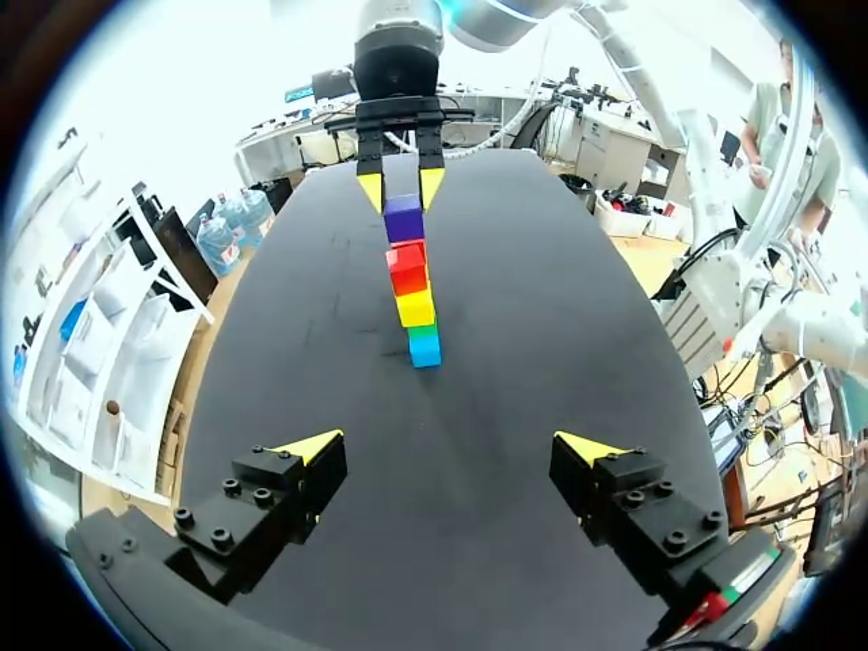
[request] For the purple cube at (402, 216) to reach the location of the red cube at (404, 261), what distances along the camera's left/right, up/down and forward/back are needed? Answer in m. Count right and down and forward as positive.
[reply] 0.000, 0.033, 0.020
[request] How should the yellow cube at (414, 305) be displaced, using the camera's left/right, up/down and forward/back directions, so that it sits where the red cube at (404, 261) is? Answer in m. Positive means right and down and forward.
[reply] -0.007, -0.037, -0.014
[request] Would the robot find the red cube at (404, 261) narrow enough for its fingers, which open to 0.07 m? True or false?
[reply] True
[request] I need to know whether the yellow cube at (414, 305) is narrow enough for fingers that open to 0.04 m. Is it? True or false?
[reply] True
